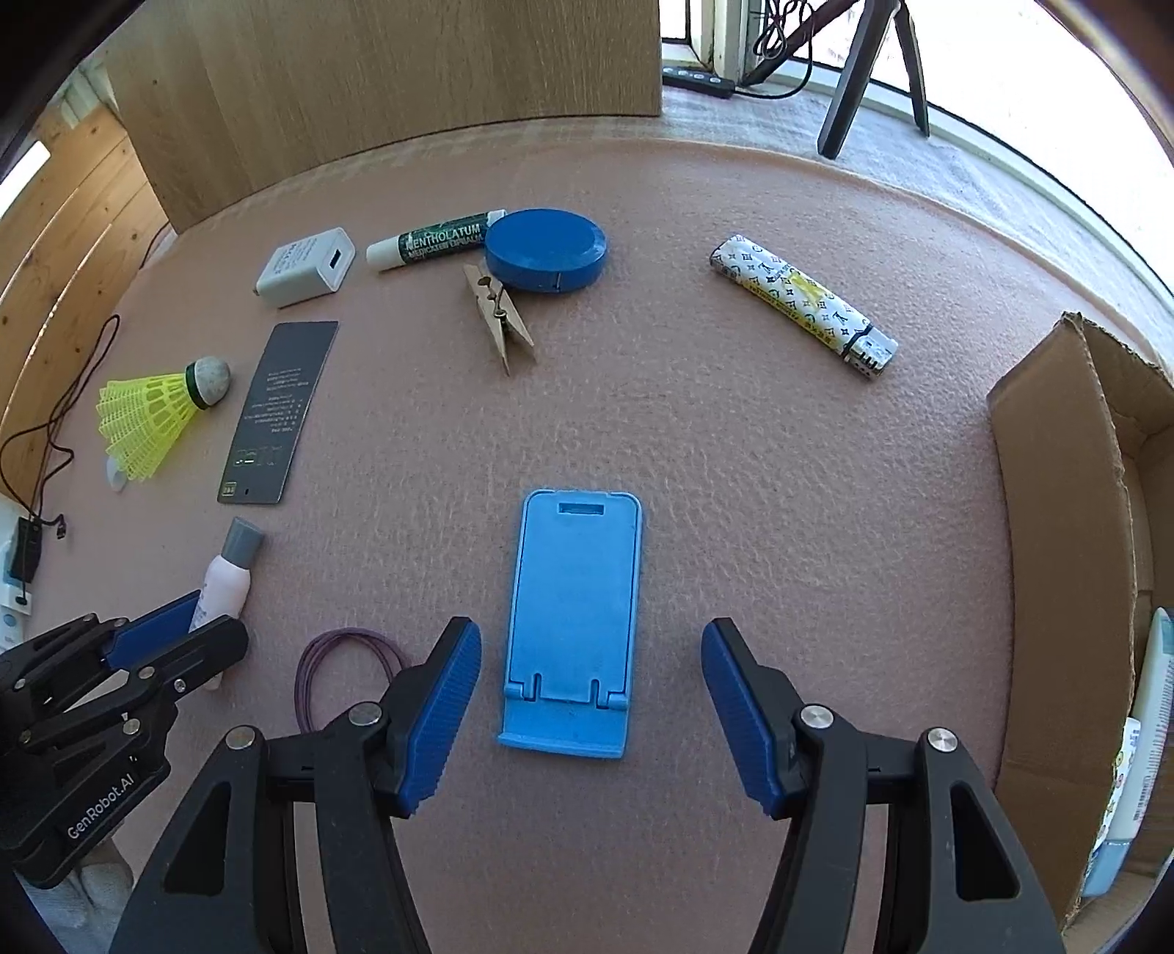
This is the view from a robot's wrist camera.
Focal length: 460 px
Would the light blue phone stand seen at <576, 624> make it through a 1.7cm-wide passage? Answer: No.
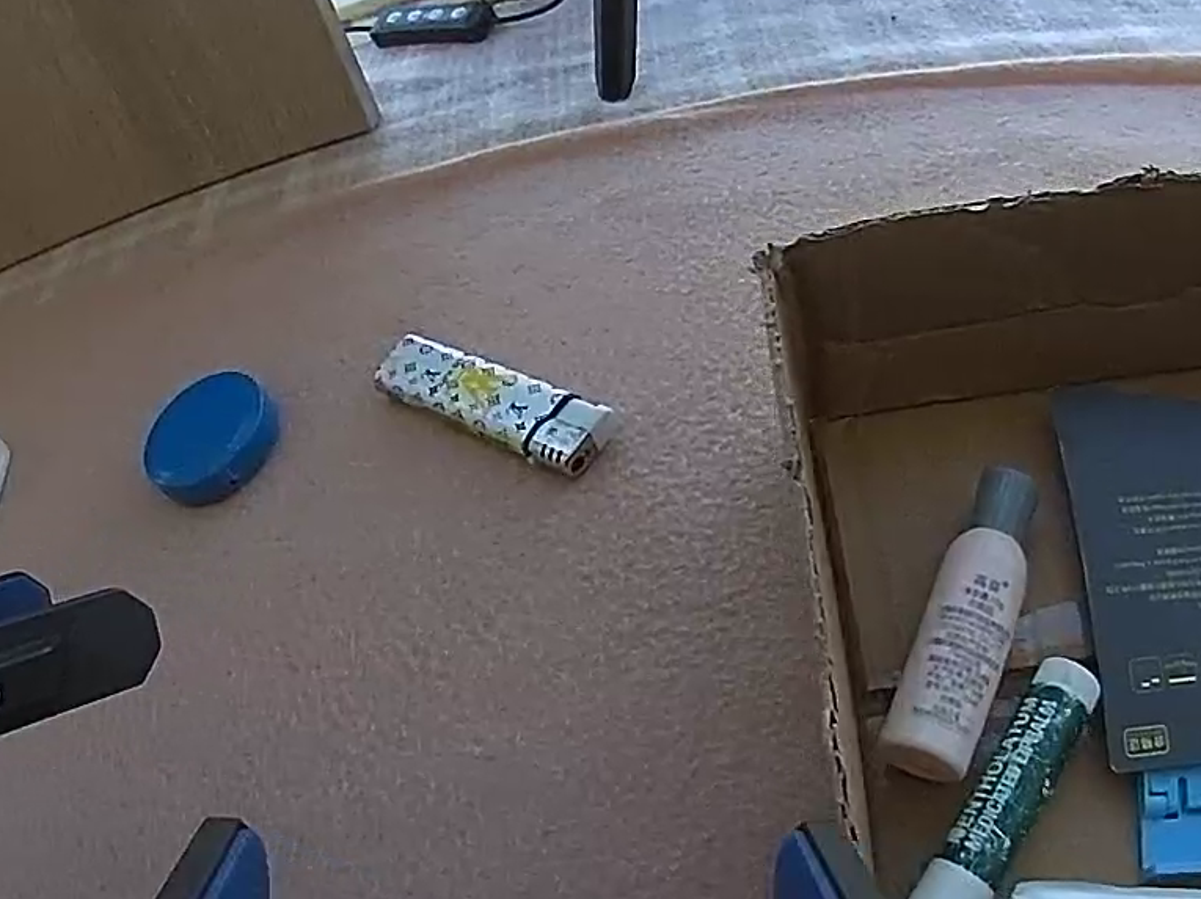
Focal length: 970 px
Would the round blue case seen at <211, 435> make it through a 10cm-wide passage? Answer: Yes.
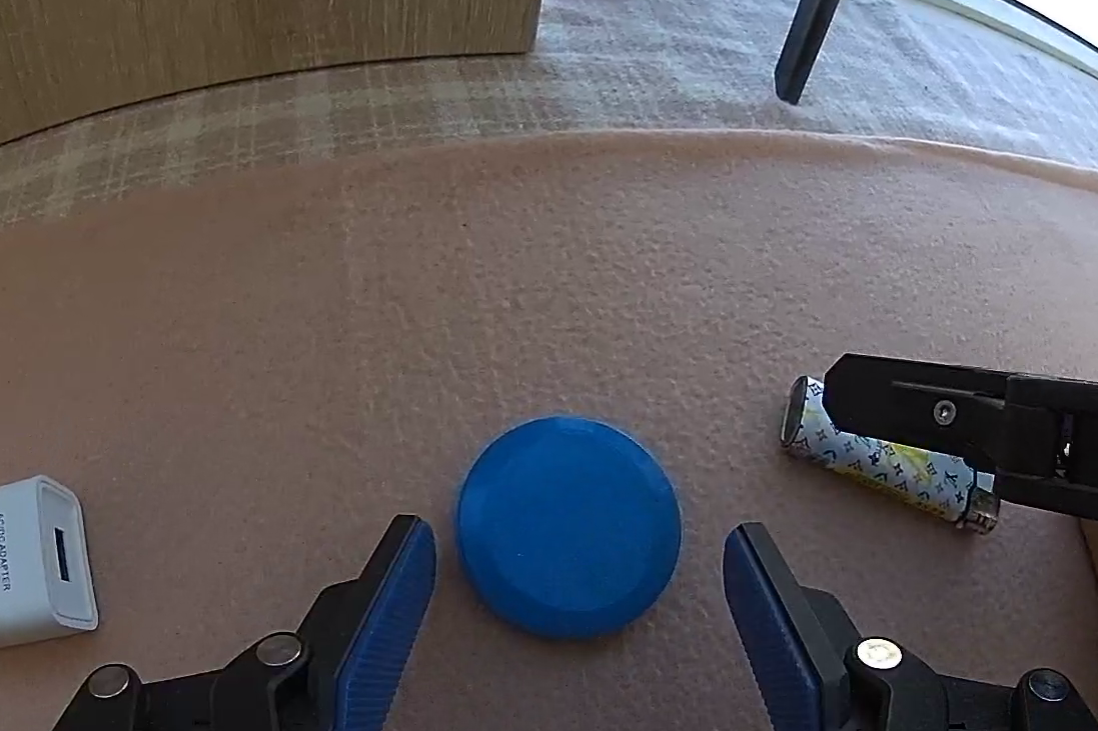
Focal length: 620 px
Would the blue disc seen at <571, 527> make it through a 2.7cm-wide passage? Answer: No.
